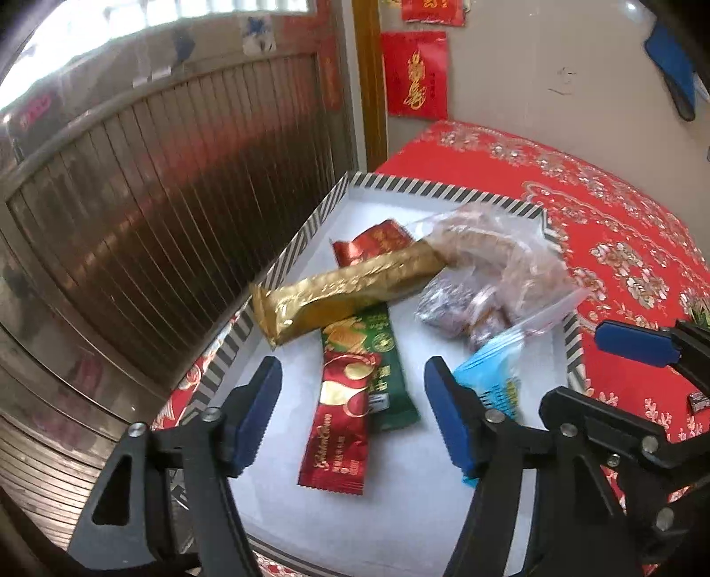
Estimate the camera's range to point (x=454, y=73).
roughly 47.8 centimetres

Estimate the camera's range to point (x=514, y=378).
roughly 11.3 centimetres

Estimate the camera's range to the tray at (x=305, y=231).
roughly 22.4 centimetres

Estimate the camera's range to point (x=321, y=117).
roughly 51.3 centimetres

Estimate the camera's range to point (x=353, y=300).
roughly 17.8 centimetres

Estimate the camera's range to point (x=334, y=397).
roughly 13.9 centimetres

